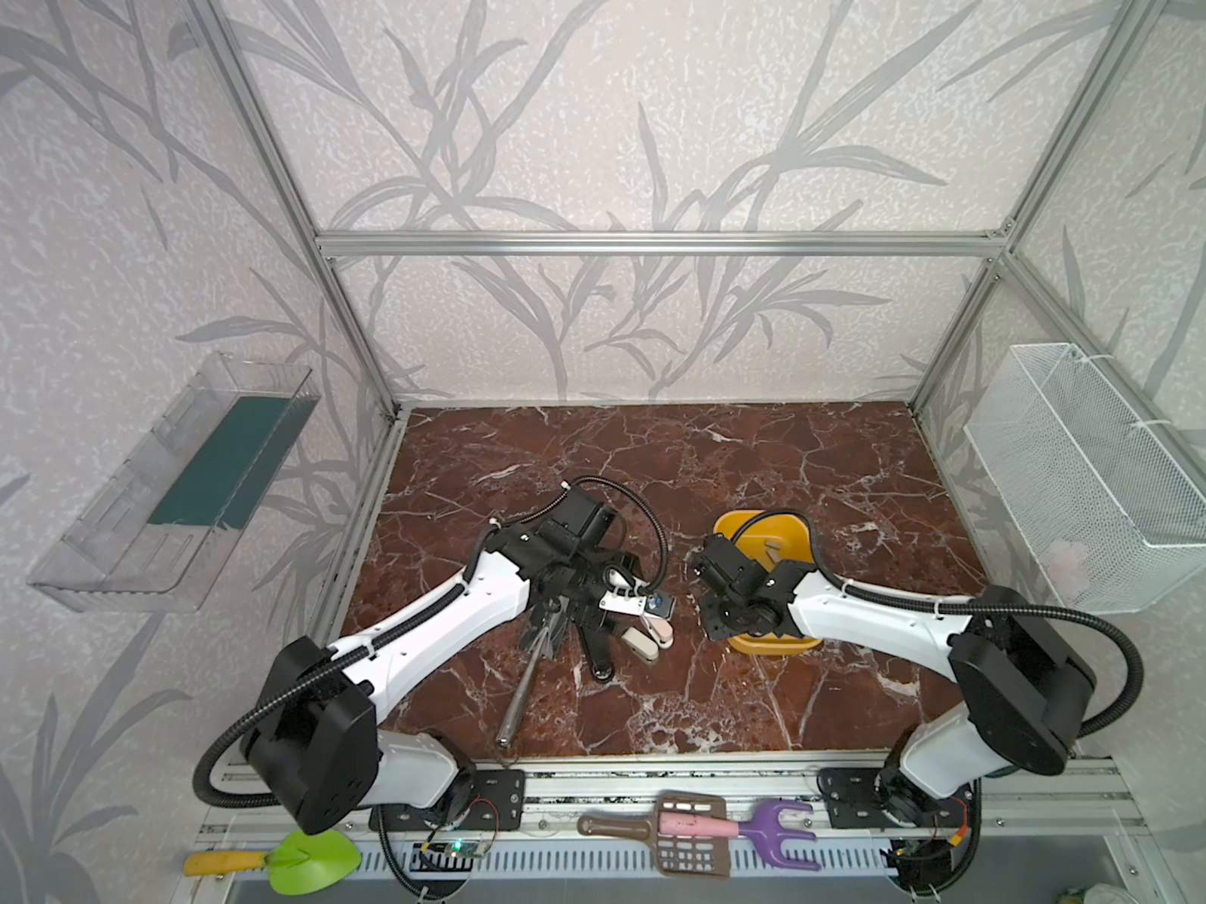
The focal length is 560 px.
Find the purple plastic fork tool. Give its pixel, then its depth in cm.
(769, 832), 71.4 cm
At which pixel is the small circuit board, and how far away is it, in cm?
(441, 854), 74.1 cm
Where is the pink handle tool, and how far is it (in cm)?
(668, 823), 70.7 cm
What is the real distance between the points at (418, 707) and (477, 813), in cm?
18.1
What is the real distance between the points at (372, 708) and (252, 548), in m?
0.57
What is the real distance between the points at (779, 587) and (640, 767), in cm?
36.4
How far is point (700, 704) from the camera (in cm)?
84.0
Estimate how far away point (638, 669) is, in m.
0.87
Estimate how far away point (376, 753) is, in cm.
44.9
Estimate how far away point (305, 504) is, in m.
0.97
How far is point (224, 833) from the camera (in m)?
0.73
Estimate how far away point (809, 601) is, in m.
0.60
